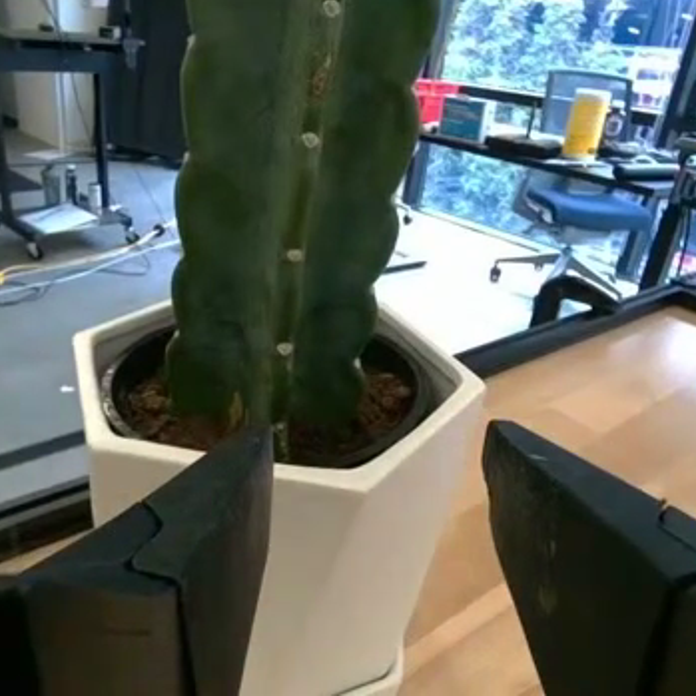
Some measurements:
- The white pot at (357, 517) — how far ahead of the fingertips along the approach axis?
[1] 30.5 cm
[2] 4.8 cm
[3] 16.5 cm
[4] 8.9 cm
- 2
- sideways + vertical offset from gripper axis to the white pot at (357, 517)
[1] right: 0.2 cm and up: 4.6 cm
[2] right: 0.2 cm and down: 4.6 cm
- 2
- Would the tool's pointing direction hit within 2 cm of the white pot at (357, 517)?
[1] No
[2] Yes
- 1
